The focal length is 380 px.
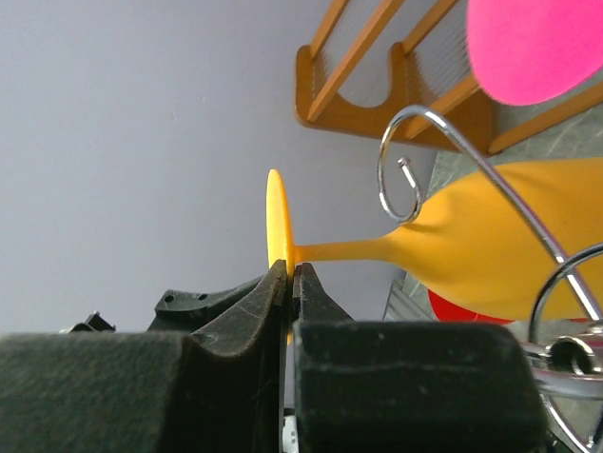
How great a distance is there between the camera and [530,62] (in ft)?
0.318

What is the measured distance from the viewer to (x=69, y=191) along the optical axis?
1.887 feet

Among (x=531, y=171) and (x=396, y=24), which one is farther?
(x=396, y=24)

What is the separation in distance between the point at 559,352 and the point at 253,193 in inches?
22.73

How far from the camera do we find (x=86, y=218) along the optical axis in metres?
0.593

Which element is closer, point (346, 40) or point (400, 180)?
point (346, 40)

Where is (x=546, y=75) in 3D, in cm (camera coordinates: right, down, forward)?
(6.0, -3.7, 8.9)

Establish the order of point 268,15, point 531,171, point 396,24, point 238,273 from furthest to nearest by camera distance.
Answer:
point 238,273 → point 268,15 → point 396,24 → point 531,171

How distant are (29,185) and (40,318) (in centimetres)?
22.7

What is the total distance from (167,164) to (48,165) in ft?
0.556

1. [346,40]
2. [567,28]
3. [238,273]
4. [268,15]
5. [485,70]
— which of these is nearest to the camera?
[567,28]

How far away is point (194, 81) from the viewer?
563 millimetres

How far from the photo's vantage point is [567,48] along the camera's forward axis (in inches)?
3.38

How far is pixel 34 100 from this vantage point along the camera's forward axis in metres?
0.527

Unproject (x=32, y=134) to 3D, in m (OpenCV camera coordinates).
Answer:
(-0.387, -0.132, 0.540)

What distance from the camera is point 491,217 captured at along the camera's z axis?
0.504ft

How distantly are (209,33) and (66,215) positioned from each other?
355mm

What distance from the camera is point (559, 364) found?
86mm

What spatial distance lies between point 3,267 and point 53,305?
0.094 m

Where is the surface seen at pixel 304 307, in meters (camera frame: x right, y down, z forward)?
(0.001, 0.020, 0.094)

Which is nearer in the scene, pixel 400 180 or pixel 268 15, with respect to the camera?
pixel 268 15

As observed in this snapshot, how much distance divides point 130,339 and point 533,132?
544mm

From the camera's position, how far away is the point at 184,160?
59.7cm
